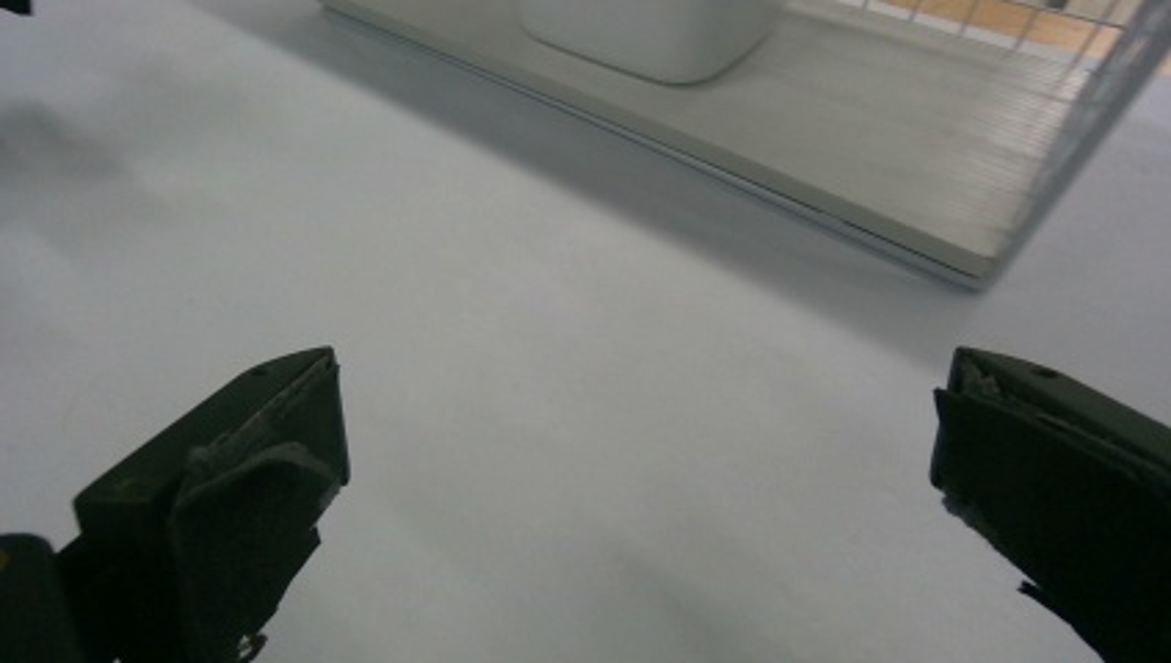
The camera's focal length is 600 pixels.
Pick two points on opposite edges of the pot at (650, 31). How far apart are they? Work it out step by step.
Physical size ≈ 10.6 cm
Edge pixels: (542, 42), (760, 42)
Apparent size = 760 - 542 = 218 px
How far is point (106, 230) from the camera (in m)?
0.25
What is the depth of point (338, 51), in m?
0.34
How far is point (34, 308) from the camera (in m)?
0.23
